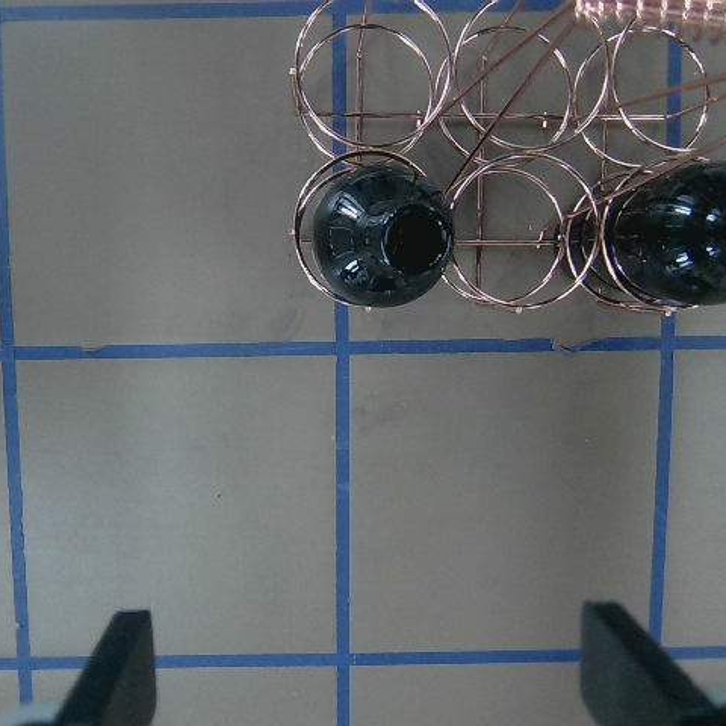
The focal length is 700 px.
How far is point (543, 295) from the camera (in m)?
0.499
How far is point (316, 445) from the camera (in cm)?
51.2
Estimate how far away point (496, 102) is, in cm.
48.8
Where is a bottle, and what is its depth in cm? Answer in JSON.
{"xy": [383, 223], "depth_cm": 25.0}
